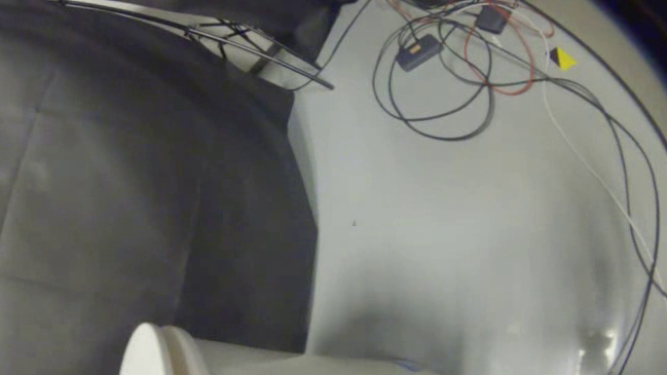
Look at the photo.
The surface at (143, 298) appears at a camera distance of four hundred seventy-seven millimetres.
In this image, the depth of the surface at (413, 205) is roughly four hundred seventy-eight millimetres.
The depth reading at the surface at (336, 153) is six hundred seventy-six millimetres.
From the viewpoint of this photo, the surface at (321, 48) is eight hundred fifty-four millimetres away.
